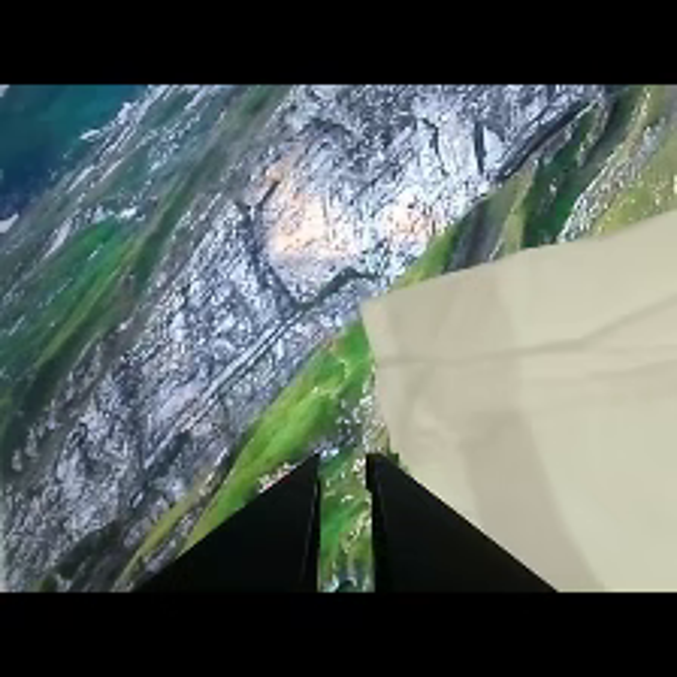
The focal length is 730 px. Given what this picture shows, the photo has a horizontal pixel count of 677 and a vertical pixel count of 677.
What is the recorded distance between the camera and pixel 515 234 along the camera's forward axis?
44.7 centimetres

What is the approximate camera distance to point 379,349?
1.564ft

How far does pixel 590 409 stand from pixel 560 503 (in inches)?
2.25

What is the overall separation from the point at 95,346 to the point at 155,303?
2.32 inches

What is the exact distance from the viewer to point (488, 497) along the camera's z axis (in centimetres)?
43.7

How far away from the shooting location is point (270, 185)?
51.7cm

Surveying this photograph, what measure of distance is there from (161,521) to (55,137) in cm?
31.4

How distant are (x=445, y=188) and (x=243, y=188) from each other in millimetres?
148

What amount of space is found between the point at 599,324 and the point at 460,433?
0.340 ft

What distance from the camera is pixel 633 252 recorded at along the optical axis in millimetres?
423

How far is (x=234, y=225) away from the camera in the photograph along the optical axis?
0.525 meters

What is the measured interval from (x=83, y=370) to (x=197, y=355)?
97 mm

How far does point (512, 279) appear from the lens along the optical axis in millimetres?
445

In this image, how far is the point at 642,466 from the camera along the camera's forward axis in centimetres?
40.9

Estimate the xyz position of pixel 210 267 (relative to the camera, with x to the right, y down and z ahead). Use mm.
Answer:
(-77, -61, 530)

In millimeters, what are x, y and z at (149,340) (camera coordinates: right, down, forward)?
(-123, -8, 538)

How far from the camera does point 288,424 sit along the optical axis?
0.498 metres

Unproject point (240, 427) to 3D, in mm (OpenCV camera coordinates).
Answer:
(-53, 54, 510)
